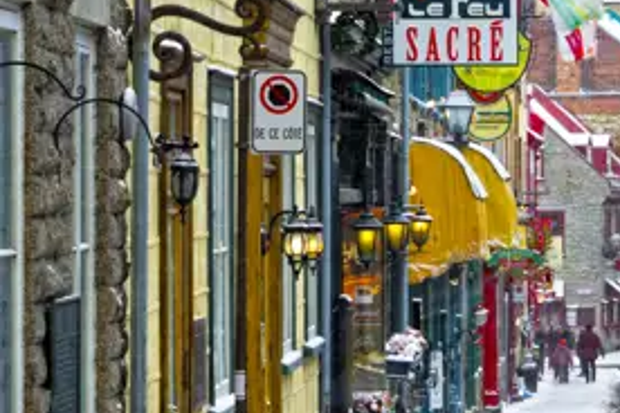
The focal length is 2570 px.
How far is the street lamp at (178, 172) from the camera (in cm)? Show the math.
Opposite edges: (160, 136), (186, 210)
Real span ≈ 36.5 cm
Span in pixels = √((186 − 160)² + (210 − 136)²) = 78 px
Distance from the camera = focal length × real span ÷ span in pixels = 2570 × 36.5 ÷ 78 = 1202.6 cm
